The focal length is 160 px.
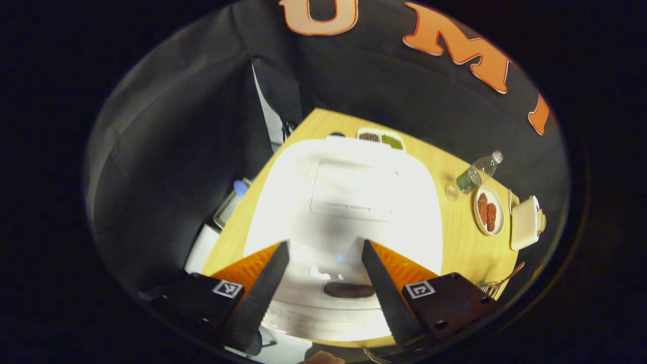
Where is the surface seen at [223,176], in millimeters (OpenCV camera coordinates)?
(-539, -52, 743)

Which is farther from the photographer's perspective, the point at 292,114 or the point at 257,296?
the point at 292,114

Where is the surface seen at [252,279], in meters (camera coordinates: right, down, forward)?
(-0.047, 0.070, 0.081)

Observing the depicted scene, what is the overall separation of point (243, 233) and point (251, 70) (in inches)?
30.65

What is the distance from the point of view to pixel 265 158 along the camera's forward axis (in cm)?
108.7

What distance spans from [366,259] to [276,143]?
1.102 m

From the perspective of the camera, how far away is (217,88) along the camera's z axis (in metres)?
0.424

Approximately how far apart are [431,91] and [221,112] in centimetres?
79.6

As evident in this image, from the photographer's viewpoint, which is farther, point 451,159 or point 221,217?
point 221,217

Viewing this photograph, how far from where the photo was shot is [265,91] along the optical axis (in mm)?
669

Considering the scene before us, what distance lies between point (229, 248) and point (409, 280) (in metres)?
0.409

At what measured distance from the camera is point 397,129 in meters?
0.544

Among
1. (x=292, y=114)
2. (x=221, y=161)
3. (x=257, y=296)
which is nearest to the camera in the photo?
(x=257, y=296)

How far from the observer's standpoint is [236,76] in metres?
0.468

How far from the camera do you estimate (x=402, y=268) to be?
0.095 m

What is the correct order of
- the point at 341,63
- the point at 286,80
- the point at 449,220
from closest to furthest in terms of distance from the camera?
the point at 449,220 < the point at 341,63 < the point at 286,80

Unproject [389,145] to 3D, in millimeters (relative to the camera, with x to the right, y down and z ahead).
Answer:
(211, -143, 474)

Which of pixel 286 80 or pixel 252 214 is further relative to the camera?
pixel 286 80

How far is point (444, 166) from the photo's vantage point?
1.457ft

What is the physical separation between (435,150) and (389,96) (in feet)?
0.923

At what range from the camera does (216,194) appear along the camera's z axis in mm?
746

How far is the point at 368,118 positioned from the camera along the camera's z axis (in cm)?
57.4

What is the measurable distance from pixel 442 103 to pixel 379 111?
0.791 feet
